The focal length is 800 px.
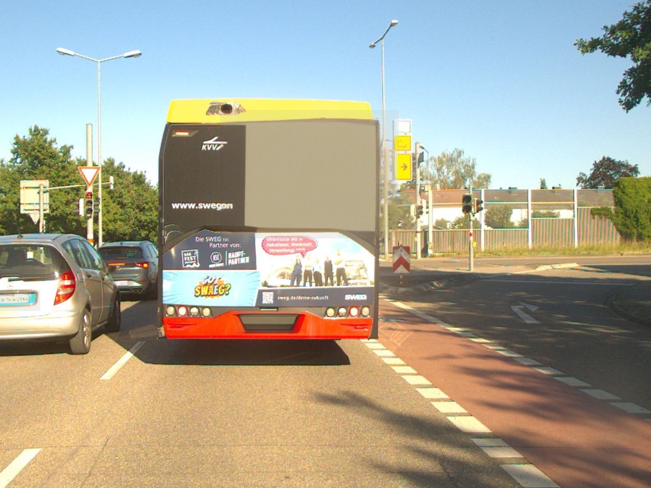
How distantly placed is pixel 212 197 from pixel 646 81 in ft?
30.5

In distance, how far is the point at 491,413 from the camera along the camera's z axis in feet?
24.0

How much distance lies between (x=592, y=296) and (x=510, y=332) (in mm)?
8882

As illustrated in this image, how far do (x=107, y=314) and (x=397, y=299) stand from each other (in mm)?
9527

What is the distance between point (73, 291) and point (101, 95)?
77.3 ft

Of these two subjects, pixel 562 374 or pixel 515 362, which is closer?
pixel 562 374

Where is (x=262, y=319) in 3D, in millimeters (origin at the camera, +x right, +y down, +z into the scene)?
(-718, 826, 9191)

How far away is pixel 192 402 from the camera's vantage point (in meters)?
7.50

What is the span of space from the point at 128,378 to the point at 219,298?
1.30 metres

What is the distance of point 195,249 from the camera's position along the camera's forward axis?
355 inches

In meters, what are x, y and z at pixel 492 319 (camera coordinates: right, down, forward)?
(3.21, 1.39, 15.77)

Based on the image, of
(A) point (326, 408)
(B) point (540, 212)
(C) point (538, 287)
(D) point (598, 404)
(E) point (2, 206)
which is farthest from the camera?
(E) point (2, 206)

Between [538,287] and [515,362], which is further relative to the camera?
[538,287]

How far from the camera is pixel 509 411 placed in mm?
7326

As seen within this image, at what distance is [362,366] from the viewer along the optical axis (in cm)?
979

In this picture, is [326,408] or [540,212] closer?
[326,408]

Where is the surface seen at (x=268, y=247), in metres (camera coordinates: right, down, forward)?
(-0.64, 0.04, 9.01)

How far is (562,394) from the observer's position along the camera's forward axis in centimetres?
824

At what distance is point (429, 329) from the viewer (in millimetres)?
13916

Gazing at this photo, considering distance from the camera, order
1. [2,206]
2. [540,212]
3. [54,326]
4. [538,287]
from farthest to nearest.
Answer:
[2,206] → [540,212] → [538,287] → [54,326]

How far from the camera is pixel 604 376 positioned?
9.39 meters

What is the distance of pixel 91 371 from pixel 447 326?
7132 mm

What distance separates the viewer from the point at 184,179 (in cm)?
894
